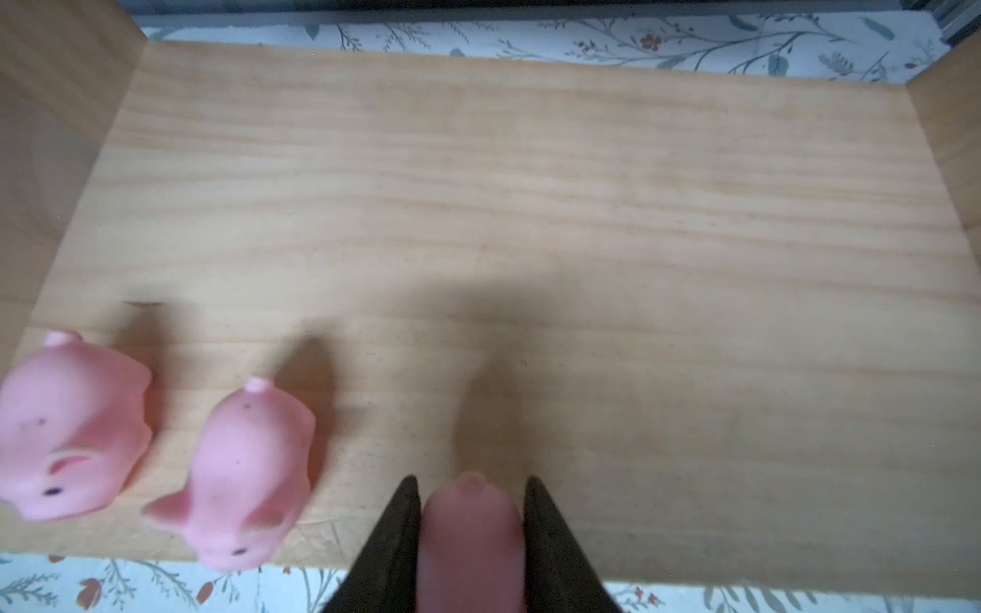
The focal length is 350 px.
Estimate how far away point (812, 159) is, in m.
0.155
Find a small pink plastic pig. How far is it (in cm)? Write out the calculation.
Pixel: (236, 507)
Edges: (198, 445), (298, 516)
Size in pixels = √((298 - 198)² + (516 - 445)²) = 123 px
Real size ≈ 3.2 cm
Distance = focal length × real size / size in pixels = 350 × 3.2 / 123 = 9.1 cm
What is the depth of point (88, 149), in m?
0.143
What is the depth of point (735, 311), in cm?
13.4
